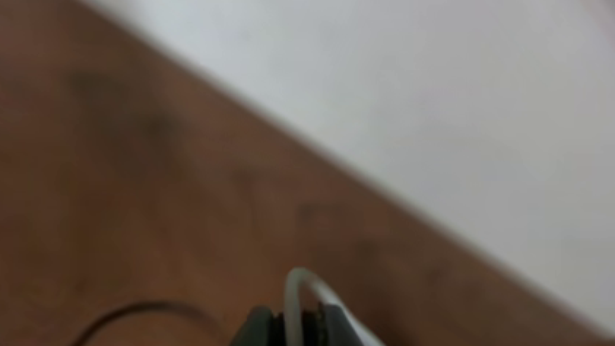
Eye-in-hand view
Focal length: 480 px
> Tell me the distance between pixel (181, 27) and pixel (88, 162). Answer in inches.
7.0 inches.
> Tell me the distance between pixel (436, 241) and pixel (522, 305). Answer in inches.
9.4 inches.
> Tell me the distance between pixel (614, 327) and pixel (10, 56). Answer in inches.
43.4 inches.
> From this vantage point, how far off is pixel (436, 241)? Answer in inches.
29.8 inches.
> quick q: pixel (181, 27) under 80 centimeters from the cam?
Yes.
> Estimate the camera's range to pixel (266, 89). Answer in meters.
0.568 meters.
